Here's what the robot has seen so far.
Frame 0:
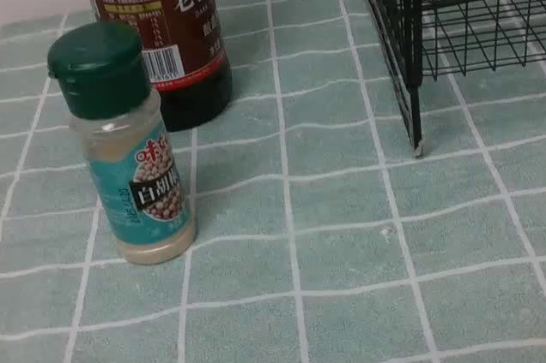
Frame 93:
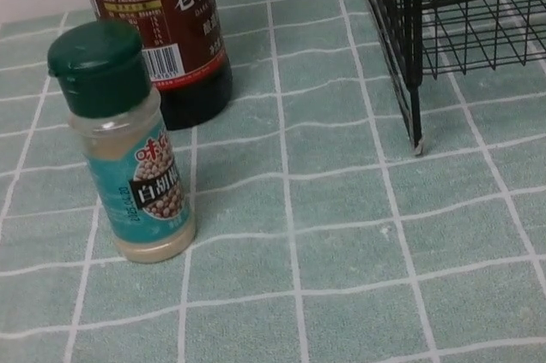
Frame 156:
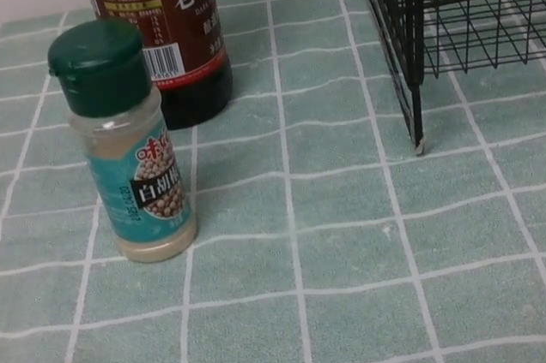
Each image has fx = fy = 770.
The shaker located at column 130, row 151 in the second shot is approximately 3.5 cm in width.
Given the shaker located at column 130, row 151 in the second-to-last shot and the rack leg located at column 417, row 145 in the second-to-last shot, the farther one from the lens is the rack leg.
